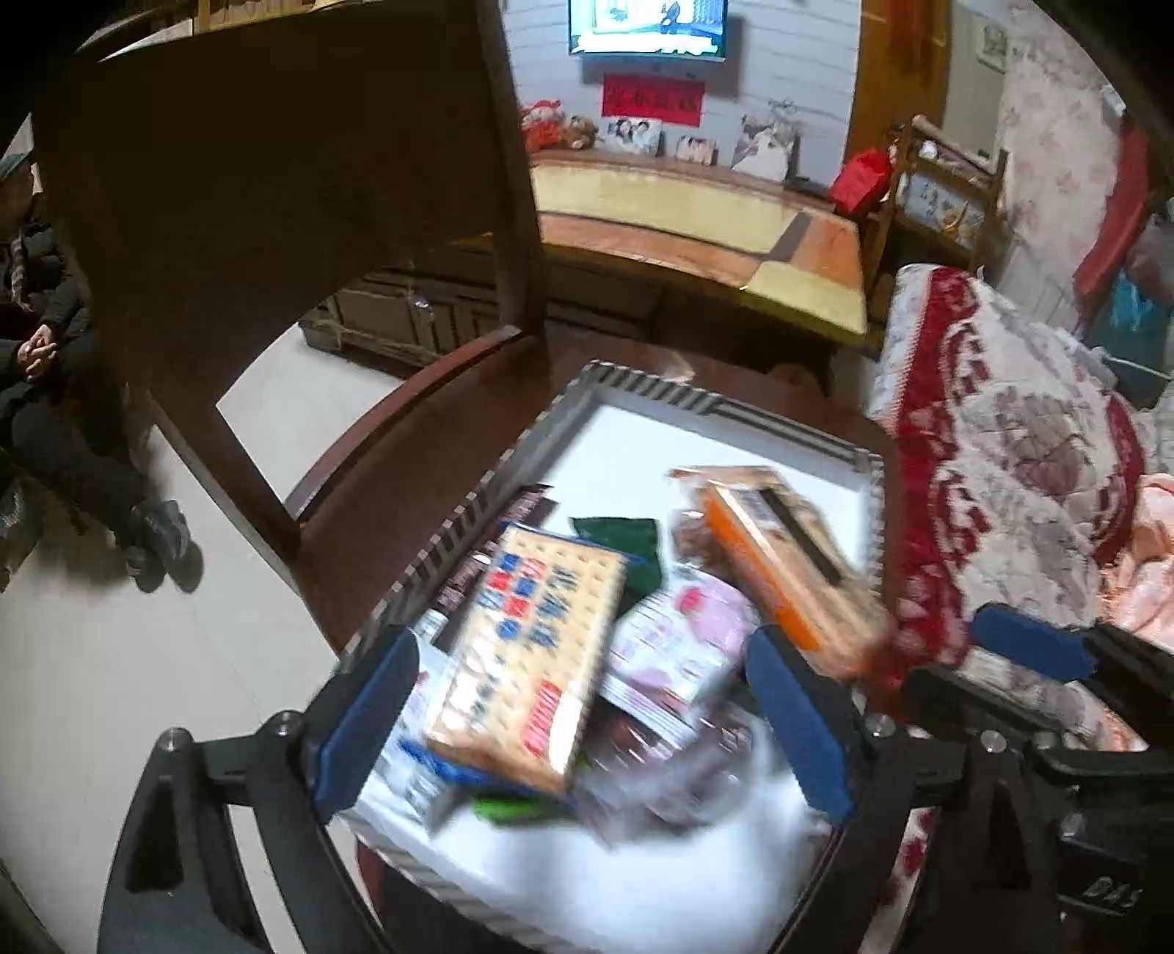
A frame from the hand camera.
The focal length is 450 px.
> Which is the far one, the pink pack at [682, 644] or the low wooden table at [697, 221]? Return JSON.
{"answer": "low wooden table"}
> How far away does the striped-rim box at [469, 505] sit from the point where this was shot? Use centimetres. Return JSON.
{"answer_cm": 24.1}
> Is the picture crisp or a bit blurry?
A bit blurry, especially the snacks
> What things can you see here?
Snack packs, box, chair, television, photos, plush toys, patterned cover, gripper
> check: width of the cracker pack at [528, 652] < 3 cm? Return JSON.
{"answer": false}
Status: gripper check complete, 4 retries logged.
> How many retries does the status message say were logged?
The status message says 4 retries were logged.
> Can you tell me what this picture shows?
A gripper is held over a shallow box of packaged snacks on a dark wooden chair, in a living room with a television on the wall.
